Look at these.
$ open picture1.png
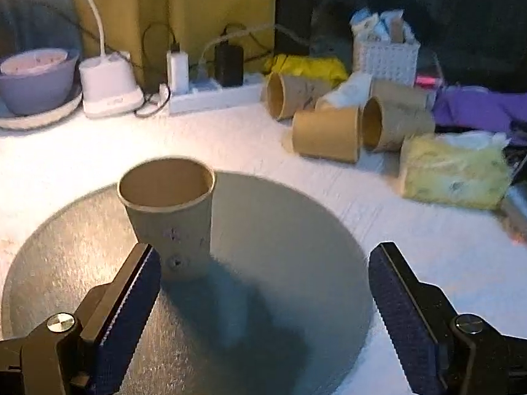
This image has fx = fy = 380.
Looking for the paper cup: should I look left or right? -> left
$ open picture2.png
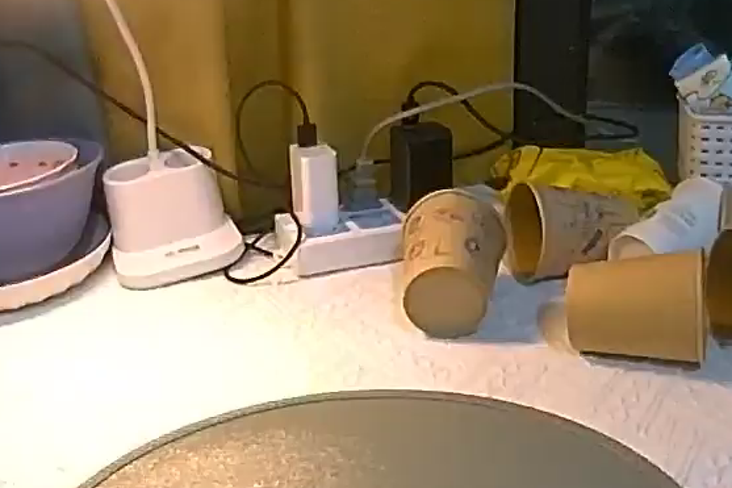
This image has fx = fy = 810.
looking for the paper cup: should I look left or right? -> right
